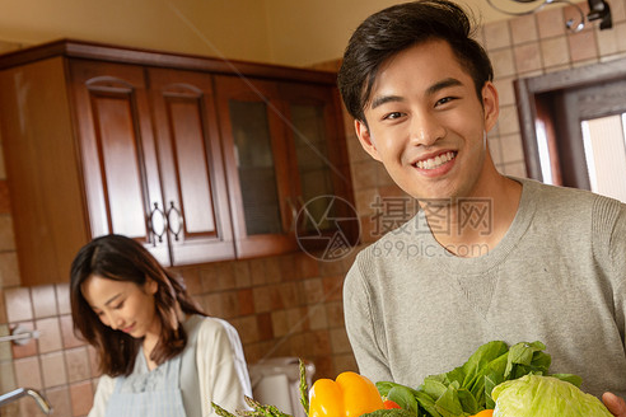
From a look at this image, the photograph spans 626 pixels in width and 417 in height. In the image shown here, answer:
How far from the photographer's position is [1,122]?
3360 mm

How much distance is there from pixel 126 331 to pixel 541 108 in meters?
2.22

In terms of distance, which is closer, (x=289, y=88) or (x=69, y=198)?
(x=69, y=198)

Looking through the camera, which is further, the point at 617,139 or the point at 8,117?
the point at 617,139

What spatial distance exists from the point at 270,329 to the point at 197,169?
101 centimetres

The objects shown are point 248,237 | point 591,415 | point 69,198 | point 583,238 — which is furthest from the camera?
point 248,237

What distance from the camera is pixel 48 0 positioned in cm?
361

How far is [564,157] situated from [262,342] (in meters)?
1.56

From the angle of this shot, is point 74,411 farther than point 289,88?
No

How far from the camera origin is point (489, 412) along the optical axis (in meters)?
1.13

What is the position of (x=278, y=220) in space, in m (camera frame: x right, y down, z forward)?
(-0.14, 0.05, 4.11)

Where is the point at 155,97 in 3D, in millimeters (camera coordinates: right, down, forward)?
(-562, -400, 3602)

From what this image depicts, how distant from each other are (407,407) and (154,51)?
8.56 feet

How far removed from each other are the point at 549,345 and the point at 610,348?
0.25 feet

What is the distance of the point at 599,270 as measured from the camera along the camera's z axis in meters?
1.20

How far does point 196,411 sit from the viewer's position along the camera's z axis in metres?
2.56

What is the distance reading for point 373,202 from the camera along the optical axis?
4.42 metres

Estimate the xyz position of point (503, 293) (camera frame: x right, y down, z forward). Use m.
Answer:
(0.25, 0.11, 1.27)

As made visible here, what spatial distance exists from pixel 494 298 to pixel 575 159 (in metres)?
3.03

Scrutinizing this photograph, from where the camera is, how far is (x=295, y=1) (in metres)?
4.62

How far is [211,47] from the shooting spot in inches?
171

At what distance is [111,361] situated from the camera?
270 centimetres

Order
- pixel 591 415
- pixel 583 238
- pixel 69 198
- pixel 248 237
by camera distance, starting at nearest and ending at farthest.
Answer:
pixel 591 415, pixel 583 238, pixel 69 198, pixel 248 237
